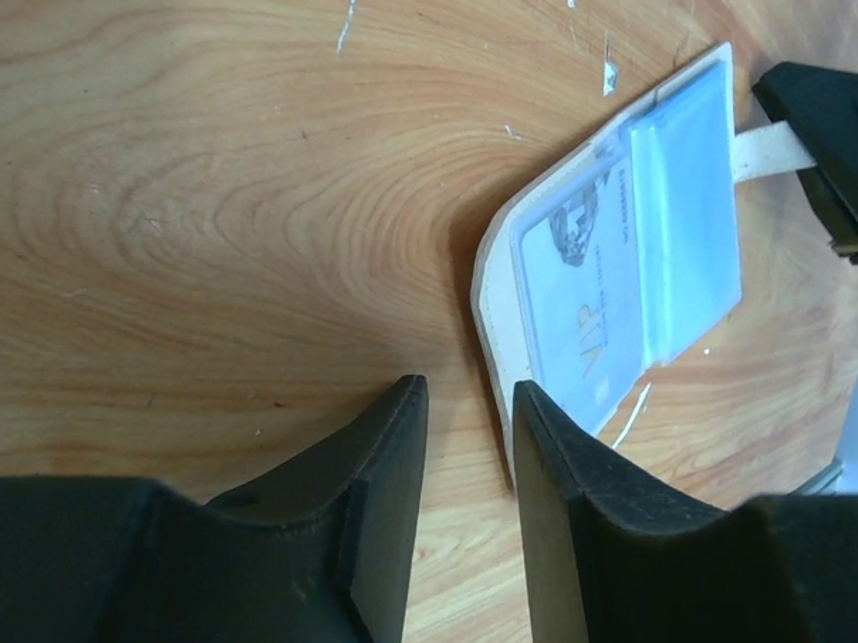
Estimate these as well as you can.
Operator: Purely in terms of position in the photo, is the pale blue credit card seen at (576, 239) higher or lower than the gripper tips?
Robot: higher
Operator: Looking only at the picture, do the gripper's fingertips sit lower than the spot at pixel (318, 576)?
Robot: no
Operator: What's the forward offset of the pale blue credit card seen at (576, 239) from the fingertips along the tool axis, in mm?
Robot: 51
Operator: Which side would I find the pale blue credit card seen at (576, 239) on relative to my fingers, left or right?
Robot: right
